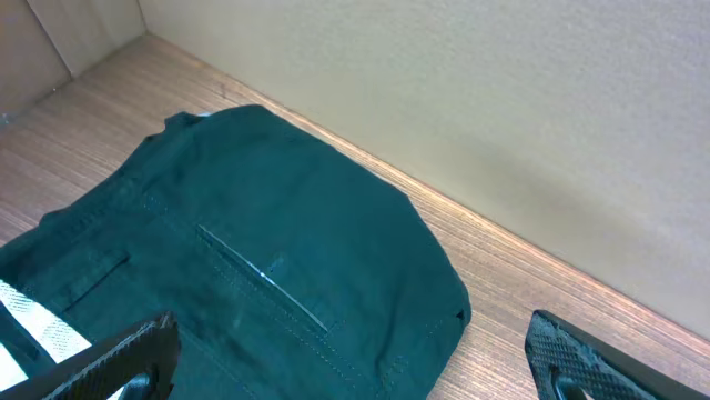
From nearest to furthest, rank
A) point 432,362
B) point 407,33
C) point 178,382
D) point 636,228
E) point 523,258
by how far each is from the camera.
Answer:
point 178,382 < point 432,362 < point 407,33 < point 636,228 < point 523,258

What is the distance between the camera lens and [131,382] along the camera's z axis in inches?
3.10

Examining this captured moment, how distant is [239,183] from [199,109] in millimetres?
171

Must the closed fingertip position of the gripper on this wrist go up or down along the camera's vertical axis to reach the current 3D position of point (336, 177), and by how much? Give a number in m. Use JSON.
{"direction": "up", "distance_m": 0.055}

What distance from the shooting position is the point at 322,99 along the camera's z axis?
0.397 metres

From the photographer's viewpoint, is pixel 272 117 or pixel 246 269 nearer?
pixel 246 269

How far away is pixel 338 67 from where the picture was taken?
34.8 centimetres

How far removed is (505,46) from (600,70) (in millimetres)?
63

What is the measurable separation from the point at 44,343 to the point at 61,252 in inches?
2.33

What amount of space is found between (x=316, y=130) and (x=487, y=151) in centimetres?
20.0

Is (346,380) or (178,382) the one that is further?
(346,380)

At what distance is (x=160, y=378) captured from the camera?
0.283ft

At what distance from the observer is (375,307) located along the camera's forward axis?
0.260 m

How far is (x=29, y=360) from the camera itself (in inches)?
8.69

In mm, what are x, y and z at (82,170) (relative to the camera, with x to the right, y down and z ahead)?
(-275, -30, 359)

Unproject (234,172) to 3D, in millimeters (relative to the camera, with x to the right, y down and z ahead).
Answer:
(-103, -24, 306)

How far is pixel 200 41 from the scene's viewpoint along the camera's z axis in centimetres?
42.8

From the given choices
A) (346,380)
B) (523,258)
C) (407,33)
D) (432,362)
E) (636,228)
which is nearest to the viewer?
(346,380)

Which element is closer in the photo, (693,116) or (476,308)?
(693,116)

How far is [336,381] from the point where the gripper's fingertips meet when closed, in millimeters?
160

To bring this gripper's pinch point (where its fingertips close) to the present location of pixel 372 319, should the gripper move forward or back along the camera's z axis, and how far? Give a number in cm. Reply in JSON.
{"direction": "forward", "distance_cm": 16.0}

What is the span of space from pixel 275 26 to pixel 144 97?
18.7 centimetres

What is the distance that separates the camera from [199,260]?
263 millimetres

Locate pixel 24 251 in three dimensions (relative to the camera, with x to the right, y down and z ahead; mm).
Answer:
(-221, 34, 238)

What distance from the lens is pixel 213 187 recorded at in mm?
297

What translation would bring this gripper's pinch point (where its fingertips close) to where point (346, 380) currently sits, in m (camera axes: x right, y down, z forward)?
(-0.005, 0.083, 0.138)
